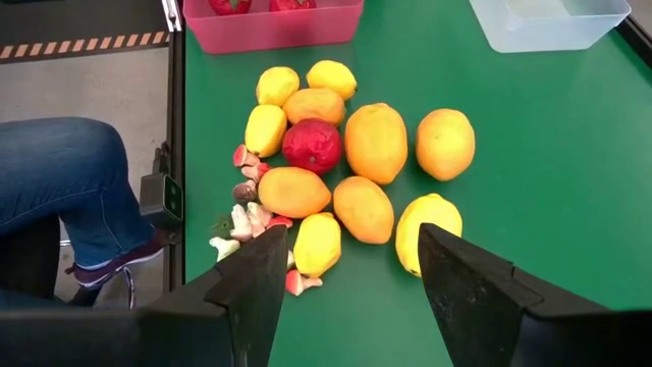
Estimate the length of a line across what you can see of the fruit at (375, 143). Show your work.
True size: about 7.3 cm
Endpoints: (344, 143), (406, 143)
Apparent size = 406 - 344 = 62 px
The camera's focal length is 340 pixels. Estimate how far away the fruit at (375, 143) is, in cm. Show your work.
Depth = focal length * true size / apparent size = 340 * 7.3 / 62 = 40.0 cm
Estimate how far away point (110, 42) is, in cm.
183.0
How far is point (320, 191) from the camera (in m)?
0.372
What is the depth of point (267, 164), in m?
0.419
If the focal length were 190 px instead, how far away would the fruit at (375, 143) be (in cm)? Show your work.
Depth = focal length * true size / apparent size = 190 * 7.3 / 62 = 22.4 cm
